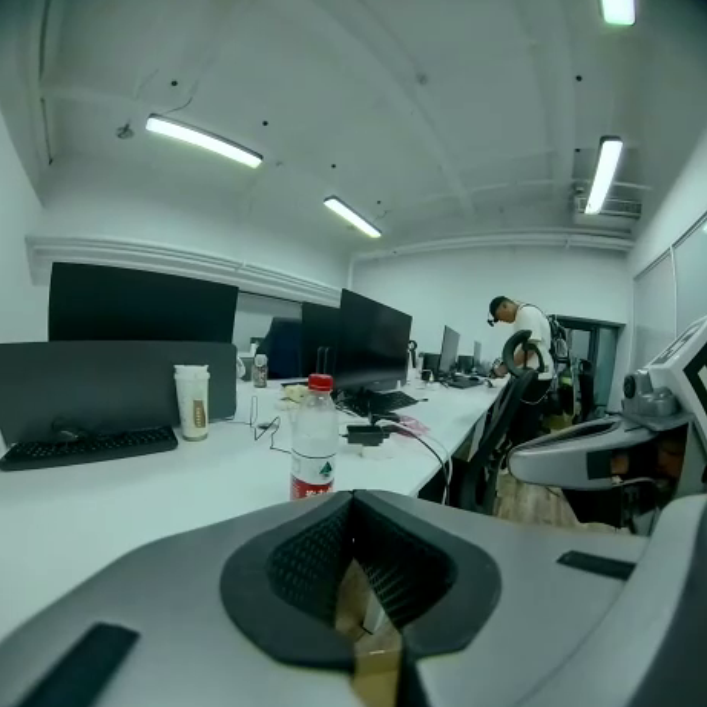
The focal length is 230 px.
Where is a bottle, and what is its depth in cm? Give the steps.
Location: (313, 442)
Opposite edges: (291, 435), (337, 437)
Span in the image = √((337 - 291)² + (437 - 435)²) = 46 px
True span ≈ 6.0 cm
Distance = focal length × true span / span in the image = 230 × 6.0 / 46 = 30.0 cm
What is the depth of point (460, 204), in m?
2.923
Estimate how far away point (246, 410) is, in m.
0.832
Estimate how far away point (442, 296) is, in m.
3.626
